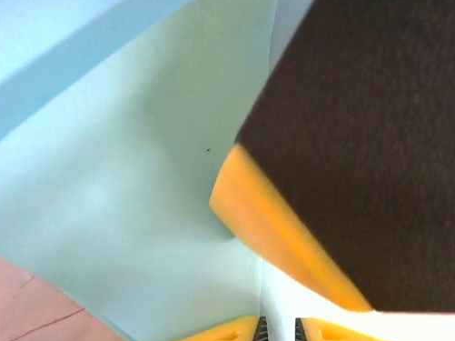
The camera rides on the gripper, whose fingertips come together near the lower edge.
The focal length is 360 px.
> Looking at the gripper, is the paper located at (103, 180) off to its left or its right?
Left.
